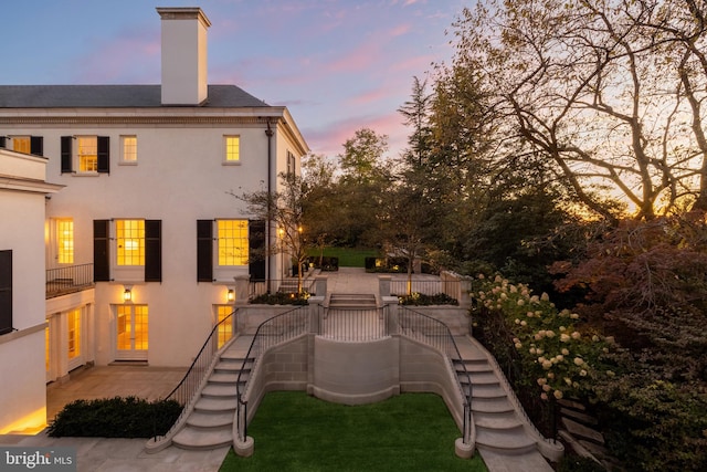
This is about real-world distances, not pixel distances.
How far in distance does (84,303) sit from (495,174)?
16583mm

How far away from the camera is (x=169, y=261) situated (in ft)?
51.0

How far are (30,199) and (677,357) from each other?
15.9 metres

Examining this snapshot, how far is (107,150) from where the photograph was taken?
15484 millimetres

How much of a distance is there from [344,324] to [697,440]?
8980mm

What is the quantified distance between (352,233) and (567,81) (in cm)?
2509

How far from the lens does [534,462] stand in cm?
802

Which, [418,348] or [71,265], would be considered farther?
[71,265]

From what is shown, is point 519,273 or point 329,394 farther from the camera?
point 519,273

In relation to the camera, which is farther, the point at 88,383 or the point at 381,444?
the point at 88,383

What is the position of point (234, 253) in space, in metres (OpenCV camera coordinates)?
(-5.01, 0.75, 15.76)

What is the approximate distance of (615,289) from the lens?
874cm

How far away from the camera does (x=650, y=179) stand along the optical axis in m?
10.3

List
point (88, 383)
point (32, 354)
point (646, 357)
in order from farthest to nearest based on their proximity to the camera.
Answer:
1. point (88, 383)
2. point (32, 354)
3. point (646, 357)

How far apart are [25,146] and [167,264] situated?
25.6ft

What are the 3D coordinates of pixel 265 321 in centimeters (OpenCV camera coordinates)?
(-299, 289, 1271)

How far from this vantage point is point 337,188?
55.6ft

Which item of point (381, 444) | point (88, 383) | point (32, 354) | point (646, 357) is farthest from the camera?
point (88, 383)

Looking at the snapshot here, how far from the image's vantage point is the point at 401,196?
56.7 feet

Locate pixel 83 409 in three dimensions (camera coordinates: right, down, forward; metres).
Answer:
(-6.63, 4.26, 9.18)

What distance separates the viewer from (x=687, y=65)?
936 centimetres

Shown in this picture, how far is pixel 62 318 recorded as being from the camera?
13930 millimetres

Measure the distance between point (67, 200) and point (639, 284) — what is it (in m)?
19.8
